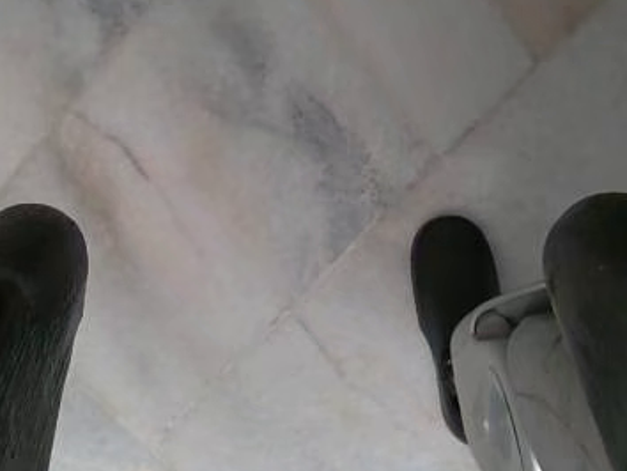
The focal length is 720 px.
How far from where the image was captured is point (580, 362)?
100 mm

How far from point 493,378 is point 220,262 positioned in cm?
33.7

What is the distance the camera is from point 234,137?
24.55 inches

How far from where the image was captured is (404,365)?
62.6cm

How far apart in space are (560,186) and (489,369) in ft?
0.97

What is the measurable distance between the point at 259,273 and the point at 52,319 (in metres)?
0.55

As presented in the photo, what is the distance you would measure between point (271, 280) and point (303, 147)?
4.62 inches

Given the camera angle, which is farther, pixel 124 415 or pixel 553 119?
pixel 124 415

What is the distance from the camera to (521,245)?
609mm

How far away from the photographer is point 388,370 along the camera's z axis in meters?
0.63

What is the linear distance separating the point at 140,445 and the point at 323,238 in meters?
0.25

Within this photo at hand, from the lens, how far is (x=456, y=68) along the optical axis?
23.65 inches

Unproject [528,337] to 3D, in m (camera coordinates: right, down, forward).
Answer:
(0.090, 0.043, 0.315)

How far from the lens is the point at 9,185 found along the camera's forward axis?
0.65 m

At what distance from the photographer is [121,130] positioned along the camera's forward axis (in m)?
0.63

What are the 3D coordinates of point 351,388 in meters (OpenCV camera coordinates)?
(0.031, 0.131, 0.632)

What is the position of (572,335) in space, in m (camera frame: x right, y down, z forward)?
(0.035, 0.014, 0.102)

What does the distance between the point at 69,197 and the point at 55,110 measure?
0.08m

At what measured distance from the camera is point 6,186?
648 millimetres
